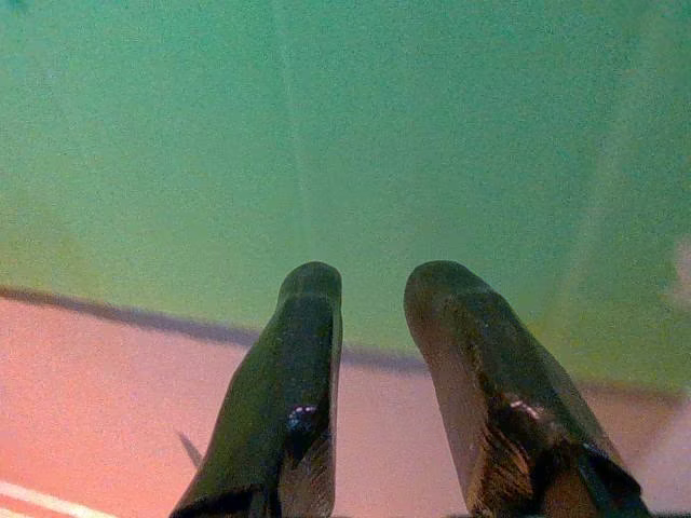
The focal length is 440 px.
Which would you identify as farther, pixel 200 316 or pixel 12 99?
pixel 200 316

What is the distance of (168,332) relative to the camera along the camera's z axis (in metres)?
0.29

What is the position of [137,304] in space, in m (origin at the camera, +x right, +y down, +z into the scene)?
(-0.137, 0.033, 0.283)

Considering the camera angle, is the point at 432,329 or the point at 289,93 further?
the point at 289,93

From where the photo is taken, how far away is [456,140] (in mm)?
159

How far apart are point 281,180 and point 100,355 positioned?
0.26 metres

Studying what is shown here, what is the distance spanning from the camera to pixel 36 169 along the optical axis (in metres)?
0.23

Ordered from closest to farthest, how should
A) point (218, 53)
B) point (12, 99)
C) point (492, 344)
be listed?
point (492, 344) → point (218, 53) → point (12, 99)

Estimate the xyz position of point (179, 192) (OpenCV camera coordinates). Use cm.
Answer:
(-8.1, -3.0, 21.1)

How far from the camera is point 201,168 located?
199 mm

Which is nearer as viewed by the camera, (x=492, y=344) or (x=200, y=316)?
(x=492, y=344)

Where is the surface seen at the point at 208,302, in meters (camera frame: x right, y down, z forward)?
(-0.081, 0.028, 0.256)

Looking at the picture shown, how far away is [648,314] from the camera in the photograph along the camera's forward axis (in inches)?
7.05

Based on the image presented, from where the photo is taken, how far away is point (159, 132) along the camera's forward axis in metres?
0.19

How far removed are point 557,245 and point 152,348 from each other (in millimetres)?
276

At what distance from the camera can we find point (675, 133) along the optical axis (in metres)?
0.14

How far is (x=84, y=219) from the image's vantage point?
0.803 feet

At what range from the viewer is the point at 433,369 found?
8.7 centimetres

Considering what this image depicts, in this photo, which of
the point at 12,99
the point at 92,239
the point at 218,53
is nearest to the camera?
the point at 218,53

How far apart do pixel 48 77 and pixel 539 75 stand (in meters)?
0.20

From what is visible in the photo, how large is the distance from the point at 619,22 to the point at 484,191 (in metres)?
0.07

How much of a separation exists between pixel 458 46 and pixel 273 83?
6.8 cm

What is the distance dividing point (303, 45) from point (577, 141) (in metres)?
0.10
